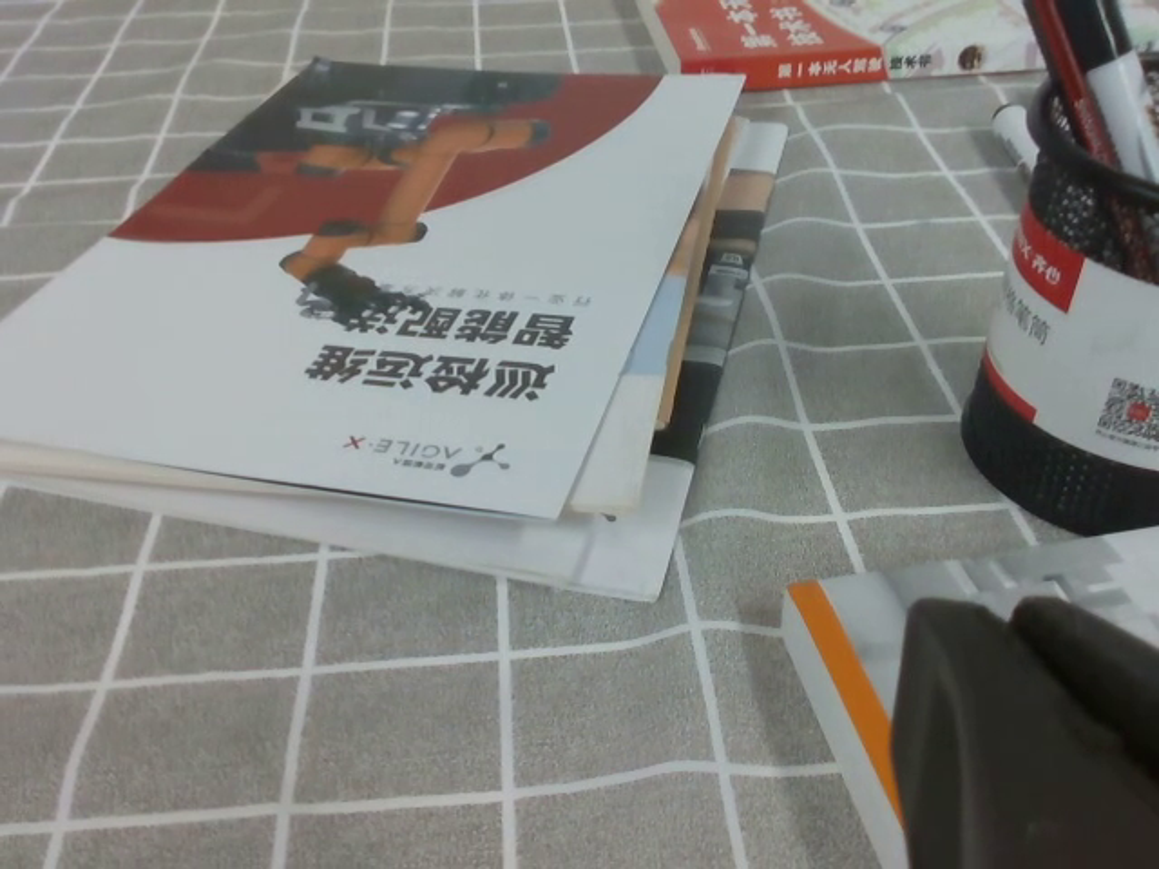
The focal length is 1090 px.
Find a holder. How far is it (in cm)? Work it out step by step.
Location: (1060, 415)
Edges: (1060, 98), (1060, 525)
Size in pixels = 525 - 98 = 427 px
True size ≈ 11.1 cm
Distance from the camera = focal length * true size / size in pixels = 1090 * 11.1 / 427 = 28.3 cm
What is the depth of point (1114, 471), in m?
0.28
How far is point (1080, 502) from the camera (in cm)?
29.0
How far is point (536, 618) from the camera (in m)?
0.28
